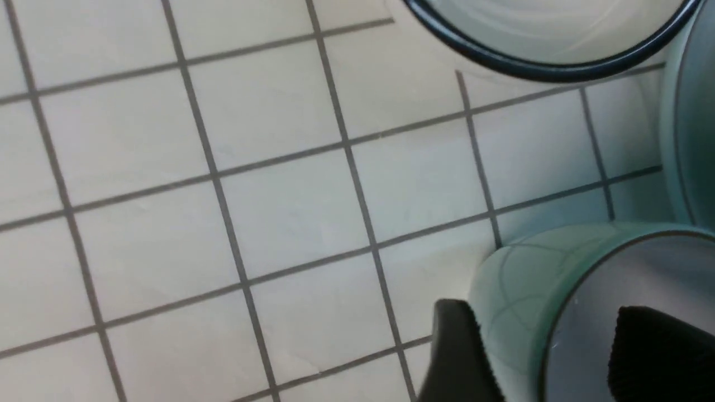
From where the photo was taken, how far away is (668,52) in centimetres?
20.1

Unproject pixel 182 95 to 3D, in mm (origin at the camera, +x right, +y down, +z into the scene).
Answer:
(-59, -38, 171)

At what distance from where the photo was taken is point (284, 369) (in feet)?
0.58

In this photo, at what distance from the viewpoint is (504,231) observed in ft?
0.63

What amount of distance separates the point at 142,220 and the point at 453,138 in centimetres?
11.3

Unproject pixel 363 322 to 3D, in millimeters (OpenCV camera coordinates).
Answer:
(2, 42, 183)

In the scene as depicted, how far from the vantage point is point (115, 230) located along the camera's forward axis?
0.17m

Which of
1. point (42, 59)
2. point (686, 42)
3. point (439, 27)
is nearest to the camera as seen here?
point (439, 27)

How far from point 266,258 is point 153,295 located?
0.127ft

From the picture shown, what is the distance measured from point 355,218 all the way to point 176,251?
6.2cm

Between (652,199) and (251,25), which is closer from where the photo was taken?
(251,25)

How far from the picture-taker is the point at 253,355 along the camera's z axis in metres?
0.18

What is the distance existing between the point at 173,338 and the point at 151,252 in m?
0.03

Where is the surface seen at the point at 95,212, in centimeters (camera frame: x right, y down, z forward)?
(-8.6, 0.2, 16.6)

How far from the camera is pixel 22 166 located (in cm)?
16.2

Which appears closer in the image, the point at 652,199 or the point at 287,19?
the point at 287,19

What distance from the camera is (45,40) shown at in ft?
0.54

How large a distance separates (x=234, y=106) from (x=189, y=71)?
0.02 meters

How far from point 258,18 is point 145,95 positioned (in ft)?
0.15

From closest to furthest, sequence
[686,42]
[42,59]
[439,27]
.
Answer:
[439,27], [42,59], [686,42]

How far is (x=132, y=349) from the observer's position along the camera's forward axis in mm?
168

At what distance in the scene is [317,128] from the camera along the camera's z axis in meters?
0.18

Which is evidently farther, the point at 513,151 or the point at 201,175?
the point at 513,151
